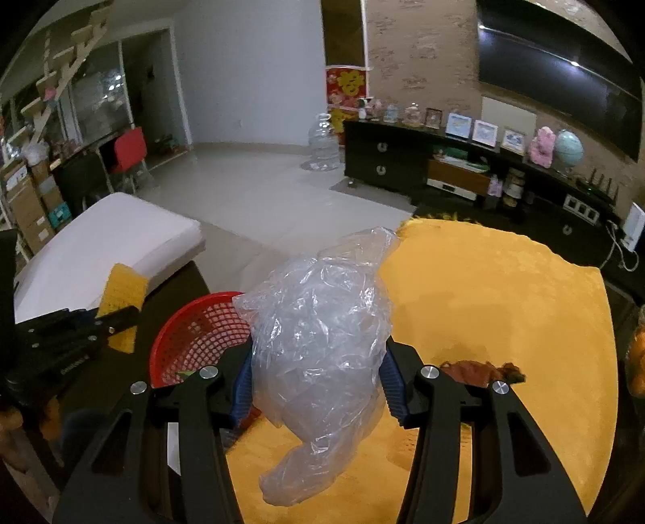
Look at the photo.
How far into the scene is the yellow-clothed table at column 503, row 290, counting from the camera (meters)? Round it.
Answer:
about 0.4 m
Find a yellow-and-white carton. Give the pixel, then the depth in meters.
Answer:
not in the image
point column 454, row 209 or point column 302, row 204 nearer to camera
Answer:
point column 454, row 209
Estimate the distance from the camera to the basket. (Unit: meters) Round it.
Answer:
about 0.4 m
